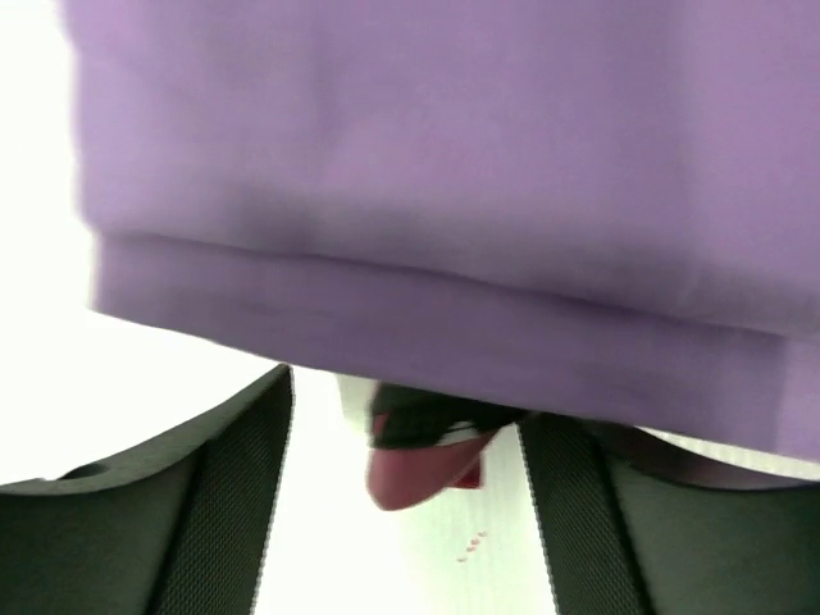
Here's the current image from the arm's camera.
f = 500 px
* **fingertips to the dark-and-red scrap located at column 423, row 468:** 32 mm.
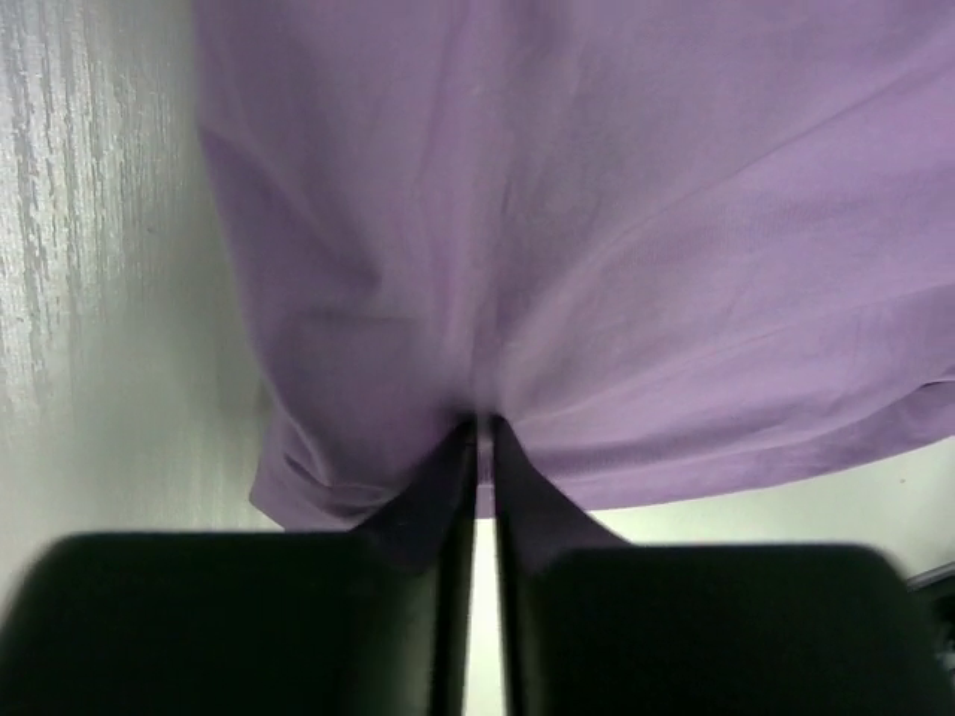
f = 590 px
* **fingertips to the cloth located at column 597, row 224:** 59 mm.
